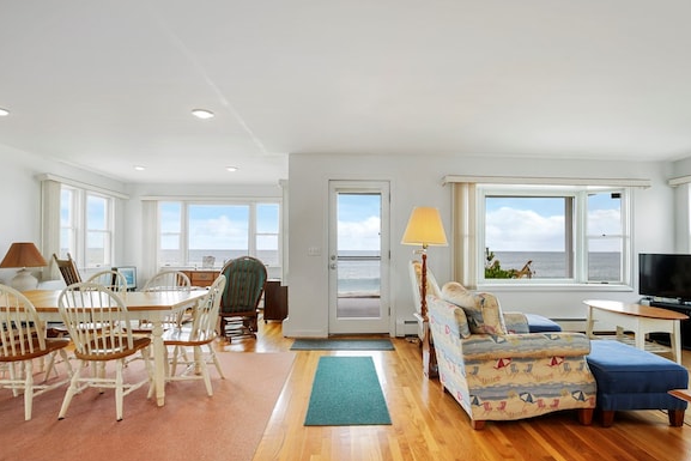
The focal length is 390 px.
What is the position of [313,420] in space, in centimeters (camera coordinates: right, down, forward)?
(-21, 126, 256)

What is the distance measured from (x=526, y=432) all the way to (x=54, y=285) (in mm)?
5450

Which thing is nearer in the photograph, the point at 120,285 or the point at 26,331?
the point at 26,331

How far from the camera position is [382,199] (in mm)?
5038

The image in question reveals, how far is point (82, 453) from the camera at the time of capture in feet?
7.20

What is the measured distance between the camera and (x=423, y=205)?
5.03m

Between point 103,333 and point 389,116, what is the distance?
2790mm

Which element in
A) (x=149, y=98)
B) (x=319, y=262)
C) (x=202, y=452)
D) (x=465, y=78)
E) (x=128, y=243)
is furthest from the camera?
(x=128, y=243)

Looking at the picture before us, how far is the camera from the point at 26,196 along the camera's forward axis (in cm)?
509

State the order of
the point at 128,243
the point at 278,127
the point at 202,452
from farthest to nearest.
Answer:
the point at 128,243
the point at 278,127
the point at 202,452

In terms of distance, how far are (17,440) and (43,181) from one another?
404 cm

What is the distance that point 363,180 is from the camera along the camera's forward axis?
5.00 m

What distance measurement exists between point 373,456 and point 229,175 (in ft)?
17.8

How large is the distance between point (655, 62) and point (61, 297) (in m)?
4.10

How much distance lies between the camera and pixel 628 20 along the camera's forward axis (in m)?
1.96

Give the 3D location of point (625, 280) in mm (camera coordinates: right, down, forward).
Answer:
(3792, 681, 5107)

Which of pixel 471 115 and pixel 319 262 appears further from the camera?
pixel 319 262

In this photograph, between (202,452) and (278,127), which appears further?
(278,127)

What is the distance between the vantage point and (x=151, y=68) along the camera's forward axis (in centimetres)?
263

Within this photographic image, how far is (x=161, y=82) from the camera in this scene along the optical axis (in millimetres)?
2839

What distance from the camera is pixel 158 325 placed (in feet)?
9.40

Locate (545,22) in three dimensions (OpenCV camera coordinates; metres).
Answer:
(1.04, -1.08, 1.99)

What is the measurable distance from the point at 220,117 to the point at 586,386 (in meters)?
3.61
